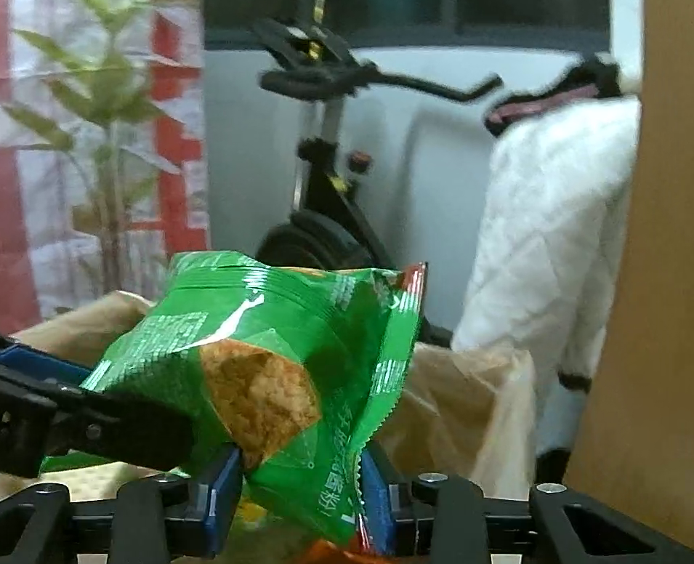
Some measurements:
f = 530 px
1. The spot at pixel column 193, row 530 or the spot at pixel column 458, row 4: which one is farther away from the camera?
That would be the spot at pixel column 458, row 4.
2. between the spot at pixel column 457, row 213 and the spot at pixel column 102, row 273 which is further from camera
I think the spot at pixel column 457, row 213.
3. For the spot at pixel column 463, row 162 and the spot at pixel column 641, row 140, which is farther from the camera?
It would be the spot at pixel column 463, row 162.
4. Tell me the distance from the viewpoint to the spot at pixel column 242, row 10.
That's 1.57 m.
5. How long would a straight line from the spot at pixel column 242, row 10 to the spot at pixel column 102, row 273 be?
~1.01 m
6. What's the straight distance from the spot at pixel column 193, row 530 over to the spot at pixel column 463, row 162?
Approximately 1.31 m.
